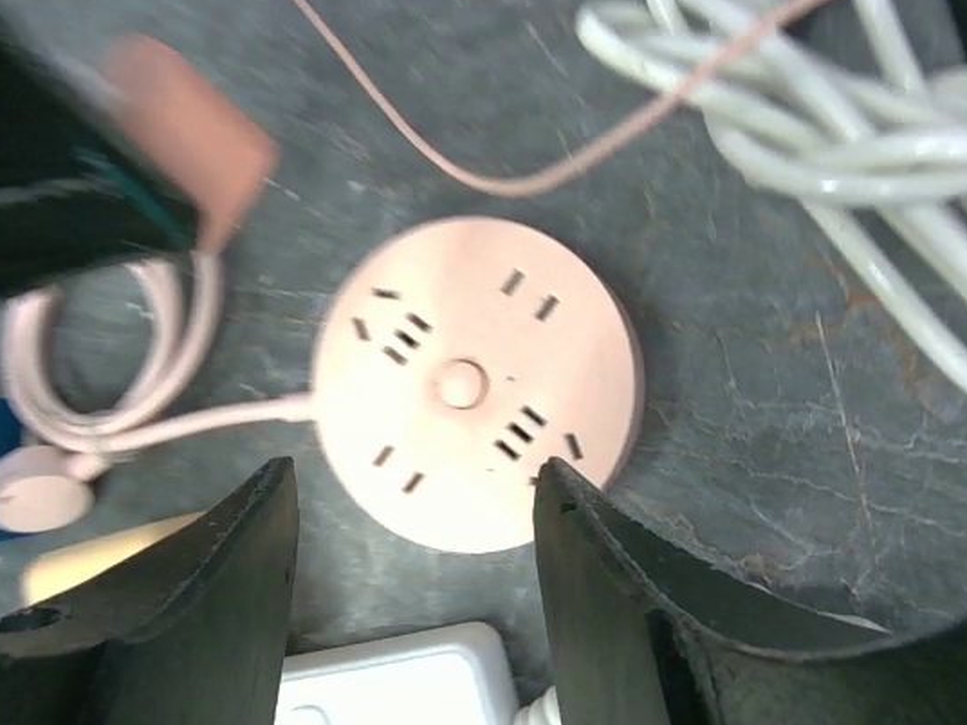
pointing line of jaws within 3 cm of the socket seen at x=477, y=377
no
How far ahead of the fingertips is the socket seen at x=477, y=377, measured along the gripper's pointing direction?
approximately 6.7 cm
